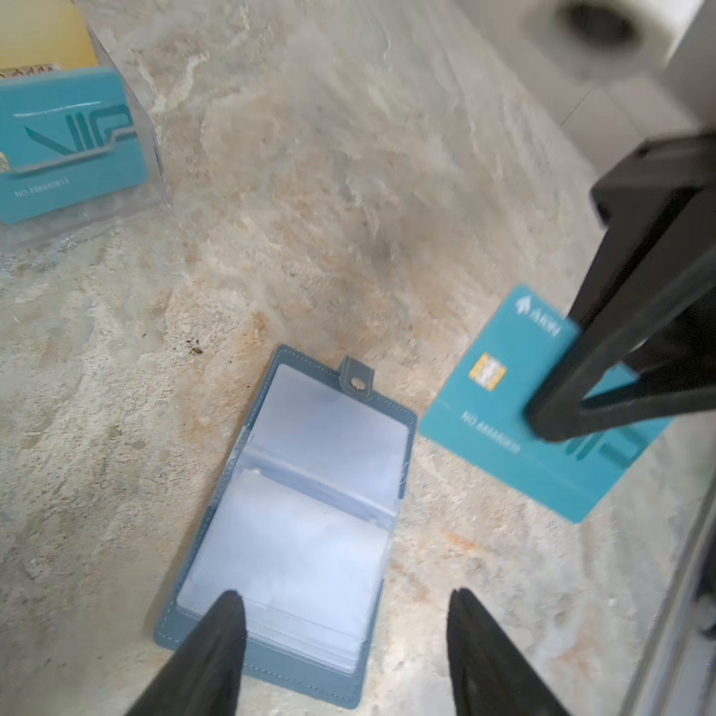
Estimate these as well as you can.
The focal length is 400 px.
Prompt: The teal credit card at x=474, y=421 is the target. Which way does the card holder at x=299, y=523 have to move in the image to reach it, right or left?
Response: right

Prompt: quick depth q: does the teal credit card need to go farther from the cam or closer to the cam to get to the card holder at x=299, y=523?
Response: farther

